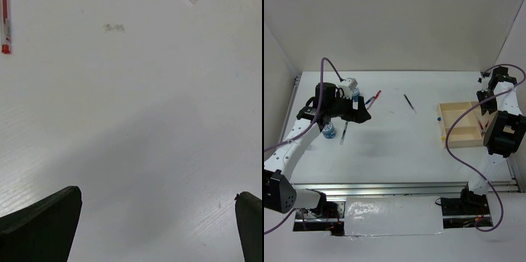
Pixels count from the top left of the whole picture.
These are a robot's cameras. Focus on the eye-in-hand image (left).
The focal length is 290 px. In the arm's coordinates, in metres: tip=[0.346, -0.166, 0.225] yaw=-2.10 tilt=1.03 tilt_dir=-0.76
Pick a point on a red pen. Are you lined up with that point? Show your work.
Red pen: at (5, 19)
Spot straight below the gripper: (101, 194)
Error right in the image ≈ -0.114 m
Error up in the image ≈ 0.194 m
Image right, in the arm's axes = (cos(yaw), sin(yaw)) = (cos(-2.10), sin(-2.10)) = (-0.505, -0.863)
Image up, in the arm's axes = (-sin(yaw), cos(yaw)) = (0.863, -0.505)
Move = error right × image right + error up × image up = -0.114 × (-0.505, -0.863) + 0.194 × (0.863, -0.505) = (0.225, 0.000) m
Target = tip + move = (0.346, -0.166) + (0.225, 0.000) = (0.571, -0.166) m
Distance to move = √(0.225² + 0.000²) = 0.225 m
Lined up (within 0.02 m)? 0.225 ≥ 0.02, so no
